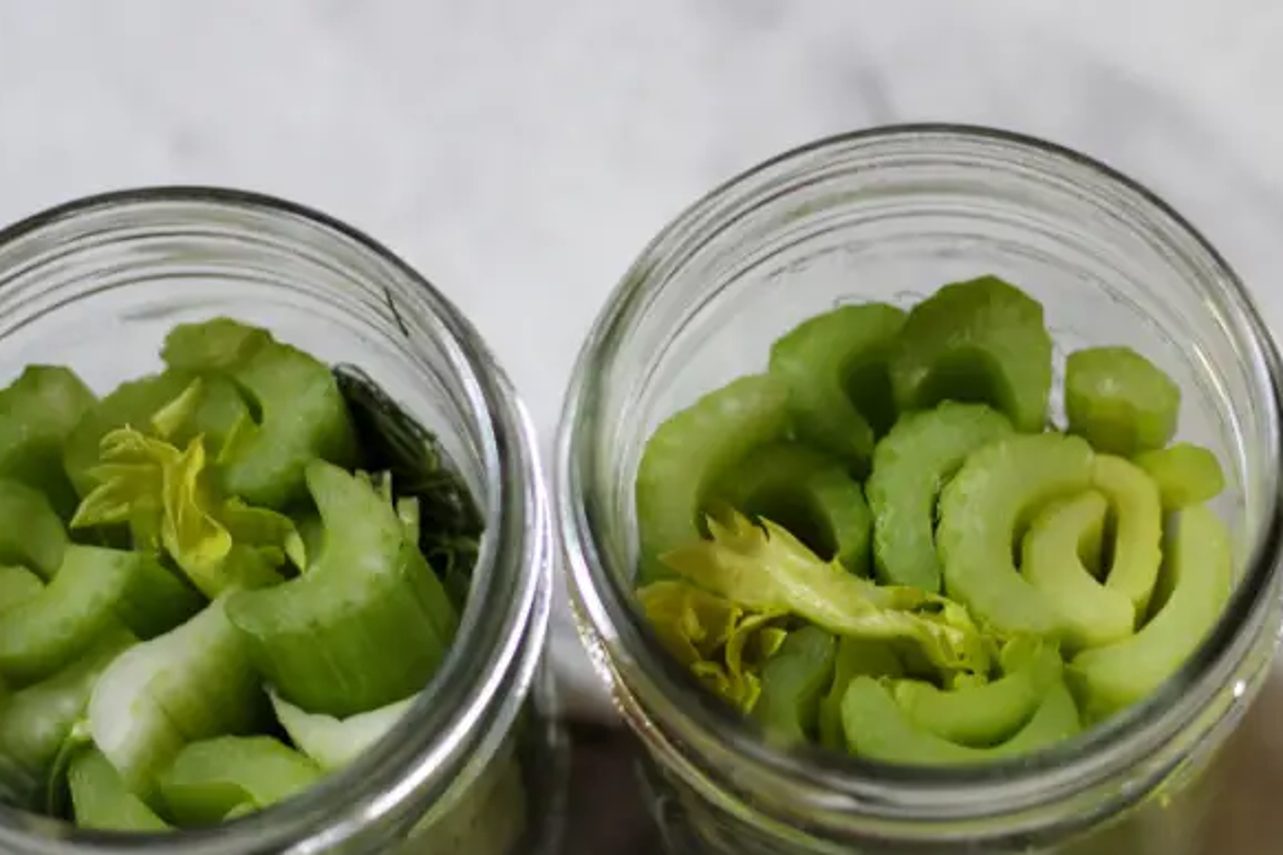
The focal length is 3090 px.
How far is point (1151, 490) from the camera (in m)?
0.374
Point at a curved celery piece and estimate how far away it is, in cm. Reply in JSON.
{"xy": [349, 609], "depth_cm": 36.0}
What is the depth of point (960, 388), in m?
0.384
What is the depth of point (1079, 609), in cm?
36.3
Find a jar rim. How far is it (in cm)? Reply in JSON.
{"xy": [841, 772], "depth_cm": 33.9}
